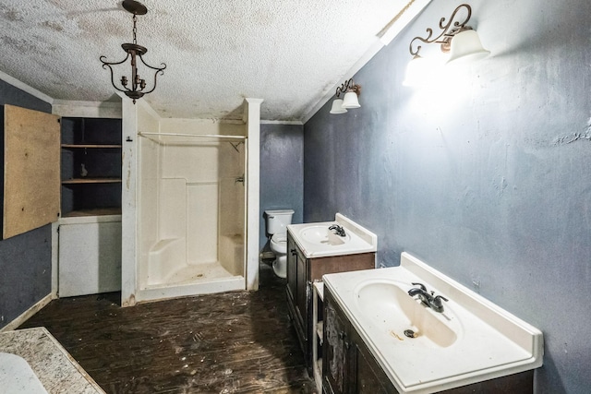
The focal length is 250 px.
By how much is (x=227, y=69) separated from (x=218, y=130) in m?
1.70

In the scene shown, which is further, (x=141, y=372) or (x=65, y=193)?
(x=65, y=193)

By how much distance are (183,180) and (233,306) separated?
6.11 ft

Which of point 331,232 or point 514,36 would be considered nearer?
point 514,36

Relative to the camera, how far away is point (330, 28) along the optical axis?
4.74ft

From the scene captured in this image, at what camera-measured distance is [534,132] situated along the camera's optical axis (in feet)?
2.67

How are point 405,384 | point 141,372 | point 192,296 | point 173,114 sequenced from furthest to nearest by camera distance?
point 173,114, point 192,296, point 141,372, point 405,384

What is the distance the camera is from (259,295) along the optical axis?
2773 mm

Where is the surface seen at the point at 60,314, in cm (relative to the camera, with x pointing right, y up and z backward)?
(-222, -111, -240)

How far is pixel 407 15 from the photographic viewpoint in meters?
1.32

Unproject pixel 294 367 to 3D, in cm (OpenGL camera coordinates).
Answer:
(-1, -118, -175)

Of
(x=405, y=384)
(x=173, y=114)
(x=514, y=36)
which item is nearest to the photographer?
(x=405, y=384)

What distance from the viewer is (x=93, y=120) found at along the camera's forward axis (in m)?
3.02

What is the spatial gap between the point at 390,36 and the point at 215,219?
3.01m

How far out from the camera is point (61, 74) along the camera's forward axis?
6.61 ft

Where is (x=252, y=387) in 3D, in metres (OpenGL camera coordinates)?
(-0.27, -1.20, -1.60)

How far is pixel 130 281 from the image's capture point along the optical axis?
8.46 ft

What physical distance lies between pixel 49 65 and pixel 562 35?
112 inches

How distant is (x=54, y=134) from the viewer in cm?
244

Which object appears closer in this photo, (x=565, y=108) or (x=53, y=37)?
(x=565, y=108)

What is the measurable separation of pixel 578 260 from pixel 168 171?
374 centimetres

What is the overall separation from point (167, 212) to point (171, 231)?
0.25 meters

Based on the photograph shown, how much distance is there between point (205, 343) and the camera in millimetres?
2002
